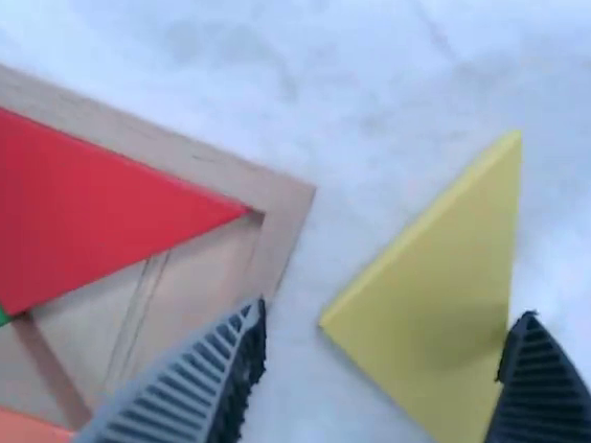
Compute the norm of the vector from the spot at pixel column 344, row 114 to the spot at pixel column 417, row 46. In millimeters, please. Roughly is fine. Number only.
23
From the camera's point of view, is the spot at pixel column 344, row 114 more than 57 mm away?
yes
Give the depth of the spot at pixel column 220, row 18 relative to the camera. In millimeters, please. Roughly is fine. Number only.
114
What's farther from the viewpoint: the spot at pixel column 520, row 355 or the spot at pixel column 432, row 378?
spot at pixel column 432, row 378
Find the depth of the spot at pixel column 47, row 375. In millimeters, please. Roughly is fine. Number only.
124
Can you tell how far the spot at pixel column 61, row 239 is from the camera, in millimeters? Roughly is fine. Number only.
116
